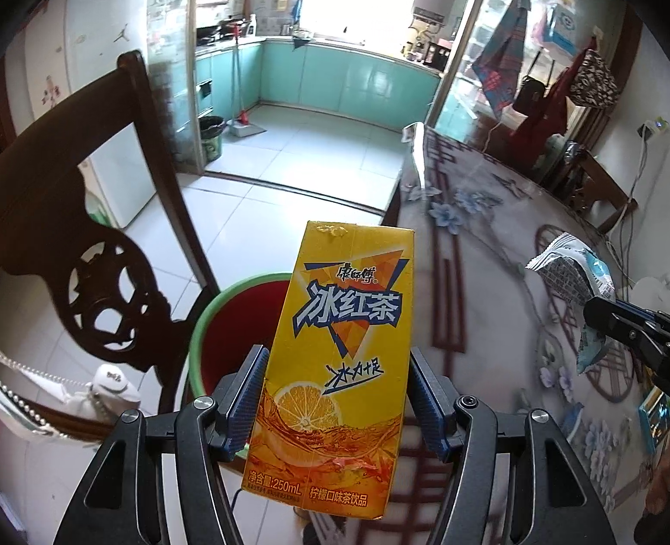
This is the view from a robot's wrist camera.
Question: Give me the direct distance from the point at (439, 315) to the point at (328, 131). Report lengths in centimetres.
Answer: Approximately 218.2cm.

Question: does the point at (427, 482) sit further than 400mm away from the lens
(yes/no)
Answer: No

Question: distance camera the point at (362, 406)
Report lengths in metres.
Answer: I'd estimate 0.086m.

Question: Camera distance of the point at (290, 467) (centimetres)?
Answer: 7.4cm, roughly.

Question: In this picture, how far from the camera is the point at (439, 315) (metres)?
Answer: Somewhere near 0.262m.

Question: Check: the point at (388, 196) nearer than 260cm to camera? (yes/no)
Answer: Yes

